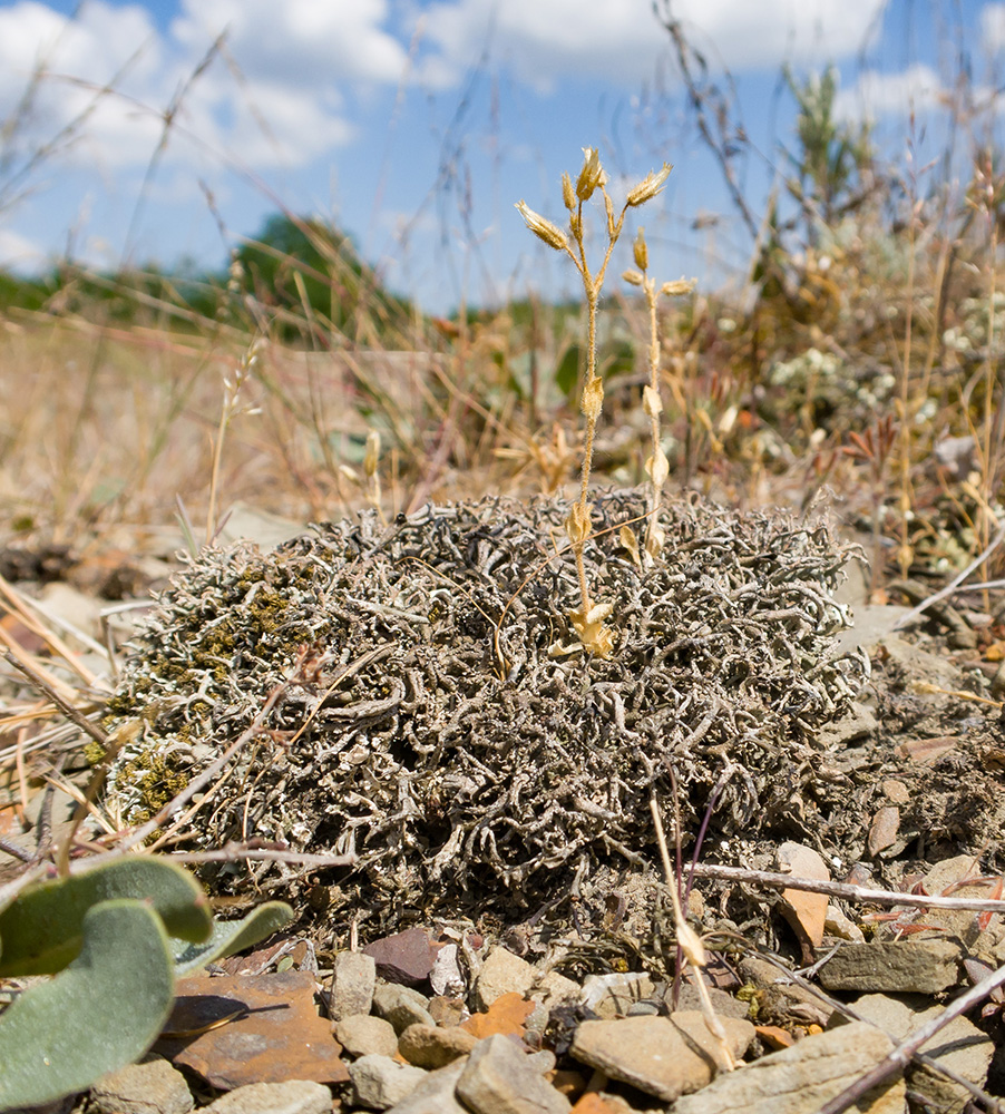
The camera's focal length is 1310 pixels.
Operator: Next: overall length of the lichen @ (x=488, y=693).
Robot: Approximately 9.4 centimetres
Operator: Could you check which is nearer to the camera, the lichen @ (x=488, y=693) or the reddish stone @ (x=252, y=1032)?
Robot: The reddish stone
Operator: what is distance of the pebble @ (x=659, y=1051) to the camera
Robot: Approximately 13.2 centimetres
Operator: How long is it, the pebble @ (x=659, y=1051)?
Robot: Approximately 1.8 centimetres
